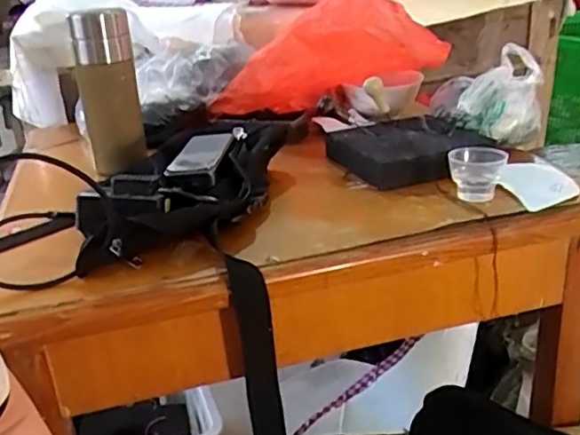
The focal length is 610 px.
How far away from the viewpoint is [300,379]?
109.3 cm

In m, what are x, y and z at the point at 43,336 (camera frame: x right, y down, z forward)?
(-0.192, 0.092, 0.477)

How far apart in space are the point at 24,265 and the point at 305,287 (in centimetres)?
28.8

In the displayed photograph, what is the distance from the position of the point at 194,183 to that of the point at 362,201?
17.6 cm

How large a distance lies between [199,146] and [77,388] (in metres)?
0.288

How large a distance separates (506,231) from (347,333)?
0.579 feet

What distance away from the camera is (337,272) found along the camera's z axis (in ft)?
1.718

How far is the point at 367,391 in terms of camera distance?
101.6 cm

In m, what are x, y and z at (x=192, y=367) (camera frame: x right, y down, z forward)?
(-0.087, 0.135, 0.547)

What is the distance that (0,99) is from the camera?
247.6 cm

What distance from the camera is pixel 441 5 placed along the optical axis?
3.989 ft

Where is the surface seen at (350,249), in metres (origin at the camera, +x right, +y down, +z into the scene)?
(0.052, 0.027, 0.531)

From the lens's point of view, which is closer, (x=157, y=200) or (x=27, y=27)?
(x=157, y=200)

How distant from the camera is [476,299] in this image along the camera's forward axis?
0.594 meters

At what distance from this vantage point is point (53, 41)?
991mm

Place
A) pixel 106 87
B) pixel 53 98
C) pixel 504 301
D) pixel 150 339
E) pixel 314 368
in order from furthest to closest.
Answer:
pixel 314 368 → pixel 53 98 → pixel 106 87 → pixel 504 301 → pixel 150 339

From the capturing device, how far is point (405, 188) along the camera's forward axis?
2.036 ft

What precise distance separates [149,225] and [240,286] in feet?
0.304

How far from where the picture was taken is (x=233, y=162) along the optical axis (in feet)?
2.054

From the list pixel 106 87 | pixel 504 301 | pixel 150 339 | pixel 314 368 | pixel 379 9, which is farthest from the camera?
pixel 314 368

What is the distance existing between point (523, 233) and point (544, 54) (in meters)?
0.747

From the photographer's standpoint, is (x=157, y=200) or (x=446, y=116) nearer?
(x=157, y=200)

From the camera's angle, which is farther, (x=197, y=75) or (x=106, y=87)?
(x=197, y=75)
